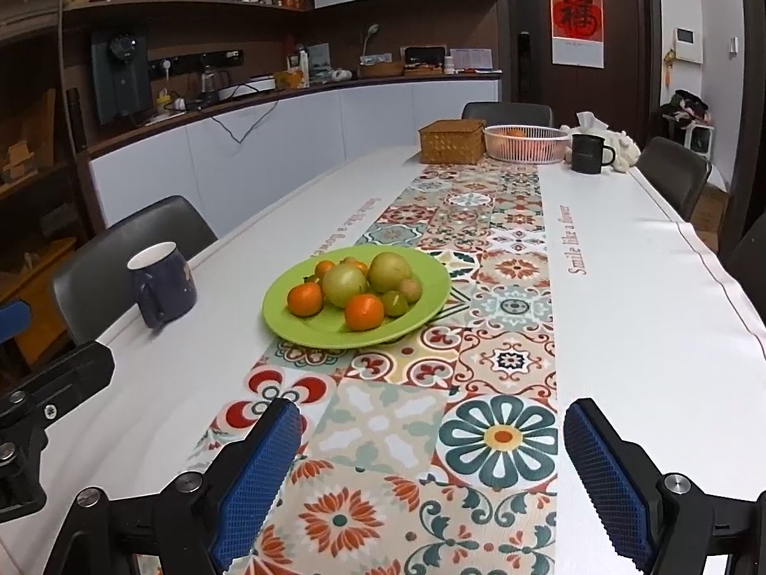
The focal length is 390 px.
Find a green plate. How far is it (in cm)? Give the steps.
Pixel: (326, 330)
Endpoints: (262, 315), (449, 278)
Span in pixels = sqrt((449 - 262)^2 + (315 - 278)^2) = 191 px
Actual span: about 21.7 cm
Distance from the camera = focal length * actual span / span in pixels = 390 * 21.7 / 191 = 44.3 cm
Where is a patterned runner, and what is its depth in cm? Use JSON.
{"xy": [403, 556], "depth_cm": 20.4}
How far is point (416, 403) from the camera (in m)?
0.318
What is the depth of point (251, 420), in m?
0.302
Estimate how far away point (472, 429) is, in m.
0.292
